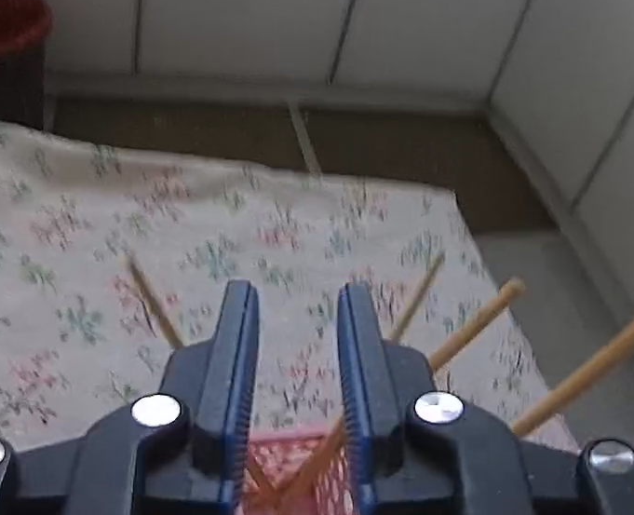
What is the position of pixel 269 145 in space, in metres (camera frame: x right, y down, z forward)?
(-0.094, -0.220, 1.116)

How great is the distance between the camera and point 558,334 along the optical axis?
950 millimetres

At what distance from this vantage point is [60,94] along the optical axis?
1042 millimetres

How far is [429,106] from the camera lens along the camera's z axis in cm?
128.3

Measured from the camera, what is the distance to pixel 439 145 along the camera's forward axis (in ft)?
4.082

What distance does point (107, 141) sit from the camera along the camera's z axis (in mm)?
1018

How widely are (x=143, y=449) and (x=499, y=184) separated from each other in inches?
47.94

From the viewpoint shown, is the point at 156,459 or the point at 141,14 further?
the point at 141,14

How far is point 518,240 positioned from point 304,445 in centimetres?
88.7

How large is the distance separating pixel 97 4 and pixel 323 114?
1.778 ft

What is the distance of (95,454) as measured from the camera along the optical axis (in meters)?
0.070

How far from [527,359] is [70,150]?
1.530ft

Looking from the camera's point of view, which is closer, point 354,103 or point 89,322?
point 89,322

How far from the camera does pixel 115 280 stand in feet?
1.481

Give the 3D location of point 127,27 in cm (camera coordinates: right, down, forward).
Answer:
(-35.5, -41.8, 95.8)

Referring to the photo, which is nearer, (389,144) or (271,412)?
(271,412)

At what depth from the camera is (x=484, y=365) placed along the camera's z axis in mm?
483
